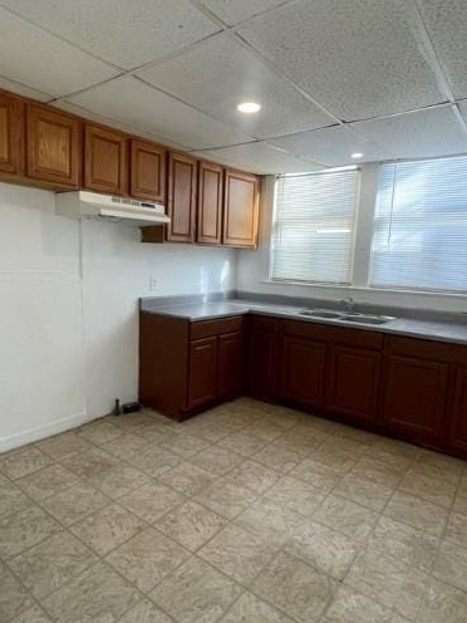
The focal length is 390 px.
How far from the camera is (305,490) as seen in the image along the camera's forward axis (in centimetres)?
243

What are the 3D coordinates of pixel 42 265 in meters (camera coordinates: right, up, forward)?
(-1.39, 0.33, 2.77)

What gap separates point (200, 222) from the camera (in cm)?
364

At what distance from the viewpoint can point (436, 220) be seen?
3422 mm

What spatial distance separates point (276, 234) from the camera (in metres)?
4.34

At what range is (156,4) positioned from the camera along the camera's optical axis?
1.42 m

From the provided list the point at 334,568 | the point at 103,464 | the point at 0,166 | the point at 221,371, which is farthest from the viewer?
the point at 221,371

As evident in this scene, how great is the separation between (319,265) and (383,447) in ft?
6.20

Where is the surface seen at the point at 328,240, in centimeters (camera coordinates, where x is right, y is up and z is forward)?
(97, 73, 402)

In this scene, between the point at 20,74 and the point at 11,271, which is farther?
the point at 11,271

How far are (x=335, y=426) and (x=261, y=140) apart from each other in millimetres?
2447

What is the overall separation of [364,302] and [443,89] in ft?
6.76

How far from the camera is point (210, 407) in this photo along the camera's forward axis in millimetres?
3626

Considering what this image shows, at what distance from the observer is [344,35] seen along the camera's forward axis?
62.5 inches

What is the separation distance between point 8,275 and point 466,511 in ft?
10.6

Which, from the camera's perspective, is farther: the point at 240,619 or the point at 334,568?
the point at 334,568

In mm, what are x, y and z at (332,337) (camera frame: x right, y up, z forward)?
(845, -223, 3367)

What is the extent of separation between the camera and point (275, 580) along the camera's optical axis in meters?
1.73

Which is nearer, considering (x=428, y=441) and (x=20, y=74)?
(x=20, y=74)

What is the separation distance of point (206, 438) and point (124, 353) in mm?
1077

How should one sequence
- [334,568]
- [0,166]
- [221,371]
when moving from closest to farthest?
1. [334,568]
2. [0,166]
3. [221,371]

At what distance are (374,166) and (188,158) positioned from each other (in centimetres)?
172

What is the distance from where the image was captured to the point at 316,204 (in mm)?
4064
